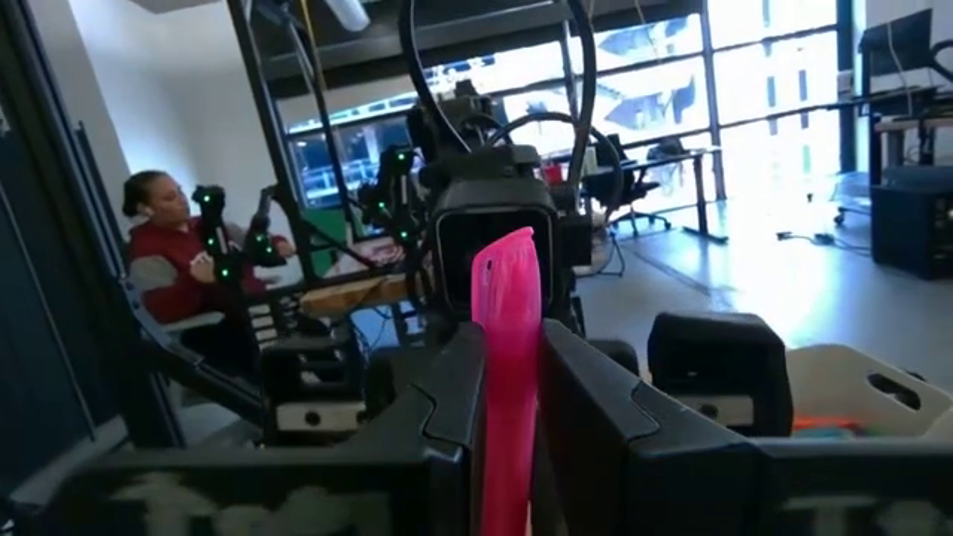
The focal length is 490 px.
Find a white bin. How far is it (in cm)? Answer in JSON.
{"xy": [828, 369], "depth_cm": 49.9}
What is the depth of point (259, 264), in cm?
167.7
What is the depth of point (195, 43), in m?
3.71
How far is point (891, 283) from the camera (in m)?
2.63
